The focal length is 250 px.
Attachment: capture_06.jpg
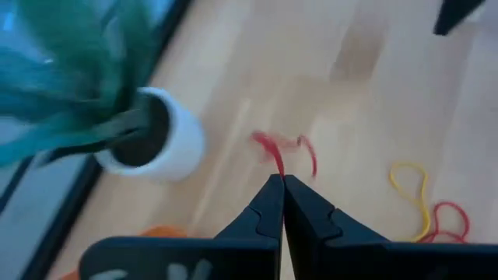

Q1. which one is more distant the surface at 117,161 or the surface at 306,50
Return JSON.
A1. {"result": "surface at 306,50"}

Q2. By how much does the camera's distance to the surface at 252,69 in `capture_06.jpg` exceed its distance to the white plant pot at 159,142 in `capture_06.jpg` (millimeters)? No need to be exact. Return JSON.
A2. {"result_mm": 80}

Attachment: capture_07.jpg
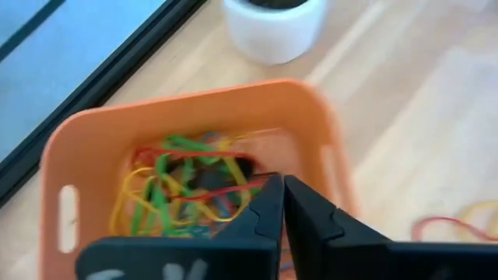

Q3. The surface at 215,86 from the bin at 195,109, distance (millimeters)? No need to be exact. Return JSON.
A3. {"result_mm": 76}

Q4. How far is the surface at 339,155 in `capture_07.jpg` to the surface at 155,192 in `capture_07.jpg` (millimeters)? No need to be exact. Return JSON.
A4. {"result_mm": 150}

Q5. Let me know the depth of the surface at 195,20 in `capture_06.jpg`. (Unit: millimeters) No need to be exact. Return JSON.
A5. {"result_mm": 379}

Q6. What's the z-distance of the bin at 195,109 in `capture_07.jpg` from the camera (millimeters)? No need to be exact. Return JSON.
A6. {"result_mm": 195}

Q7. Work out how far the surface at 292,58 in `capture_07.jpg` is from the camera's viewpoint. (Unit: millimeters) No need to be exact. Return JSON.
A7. {"result_mm": 261}

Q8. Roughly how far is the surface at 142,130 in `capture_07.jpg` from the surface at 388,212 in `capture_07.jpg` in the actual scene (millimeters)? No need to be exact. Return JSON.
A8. {"result_mm": 232}

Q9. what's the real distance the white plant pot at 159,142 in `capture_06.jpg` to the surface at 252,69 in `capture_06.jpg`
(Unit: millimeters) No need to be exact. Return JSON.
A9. {"result_mm": 157}

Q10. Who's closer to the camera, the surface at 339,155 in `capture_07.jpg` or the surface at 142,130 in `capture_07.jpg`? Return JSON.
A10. {"result": "surface at 339,155 in `capture_07.jpg`"}

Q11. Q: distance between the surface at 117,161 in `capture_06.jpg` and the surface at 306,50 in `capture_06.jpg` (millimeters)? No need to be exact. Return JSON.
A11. {"result_mm": 263}

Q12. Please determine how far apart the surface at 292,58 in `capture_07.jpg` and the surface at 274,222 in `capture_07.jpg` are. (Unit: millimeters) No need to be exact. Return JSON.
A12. {"result_mm": 227}

